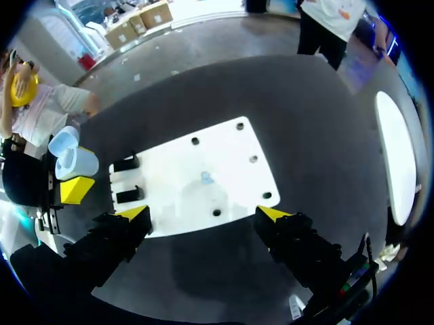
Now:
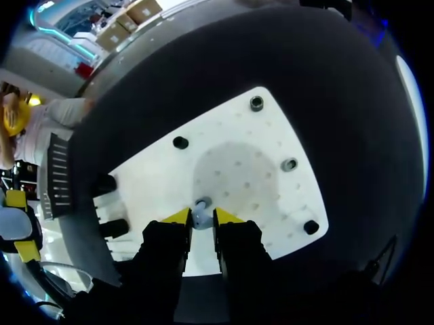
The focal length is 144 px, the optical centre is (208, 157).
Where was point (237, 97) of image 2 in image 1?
[230, 120]
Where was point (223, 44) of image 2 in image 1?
[227, 83]
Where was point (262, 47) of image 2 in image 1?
[251, 90]
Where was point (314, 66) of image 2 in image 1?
[281, 106]
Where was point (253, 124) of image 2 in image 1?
[238, 136]
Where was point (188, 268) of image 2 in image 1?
[188, 224]
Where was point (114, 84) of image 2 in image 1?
[139, 90]
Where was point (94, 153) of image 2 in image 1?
[116, 140]
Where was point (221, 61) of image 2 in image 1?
[224, 96]
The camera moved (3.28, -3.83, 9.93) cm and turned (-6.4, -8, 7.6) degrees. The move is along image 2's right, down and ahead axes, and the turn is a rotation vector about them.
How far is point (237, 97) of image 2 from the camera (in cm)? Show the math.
Same point in image 1: (230, 120)
Lens distortion: too large to triangulate
Estimated depth ≈ 13.0 cm
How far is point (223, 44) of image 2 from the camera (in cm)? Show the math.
Same point in image 1: (227, 83)
Lens distortion: too large to triangulate
Estimated depth ≈ 15.1 cm
